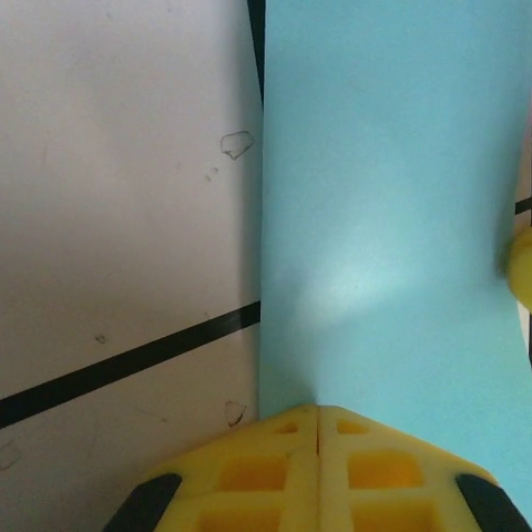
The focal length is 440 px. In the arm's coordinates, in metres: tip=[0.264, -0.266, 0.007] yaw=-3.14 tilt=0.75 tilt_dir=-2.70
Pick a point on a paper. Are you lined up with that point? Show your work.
Paper: pixel (396, 222)
Where the gripper would land if lowered straight down: (310, 427)
Error right in the image ≈ 0.025 m
Error up in the image ≈ 0.043 m
Image right, in the arm's axes = (cos(yaw), sin(yaw)) = (cos(-3.14), sin(-3.14)) = (-1.000, -0.002)
Image up, in the arm's axes = (-sin(yaw), cos(yaw)) = (0.002, -1.000)
Move = error right × image right + error up × image up = 0.025 × (-1.000, -0.002) + 0.043 × (0.002, -1.000) = (-0.025, -0.043) m
Goal = tip + move = (0.264, -0.266) + (-0.025, -0.043) = (0.239, -0.309) m
Distance to move = √((-0.025)² + (-0.043)²) = 0.050 m
Lined up (within 0.02 m)? 0.050 ≥ 0.02, so no
